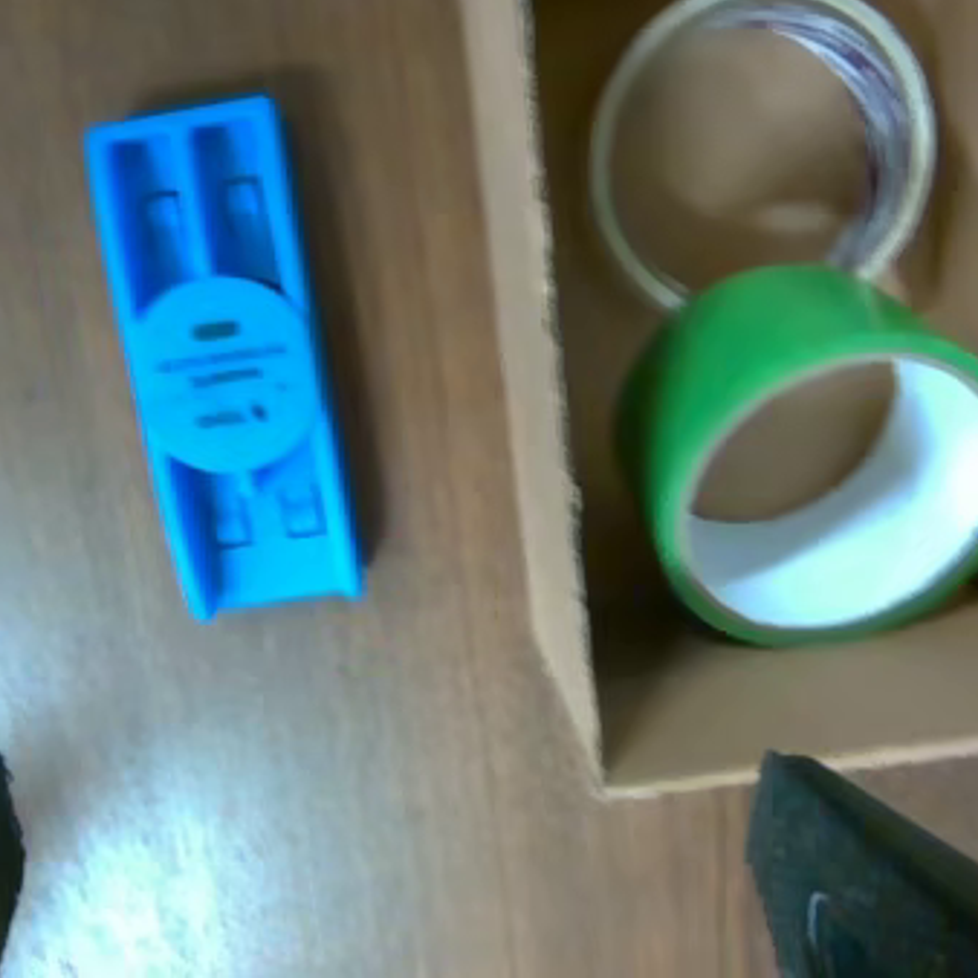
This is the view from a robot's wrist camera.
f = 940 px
Operator: One statement says the blue case at pixel (x=186, y=166) is right of the image centre; another says it is left. Which should be accepted, the second or the first?
Robot: The second
Operator: Which side of centre would the green tape roll at pixel (x=823, y=574) appear on in a copy of this photo wrongly mirrored left-to-right once, right or left?
Robot: Left
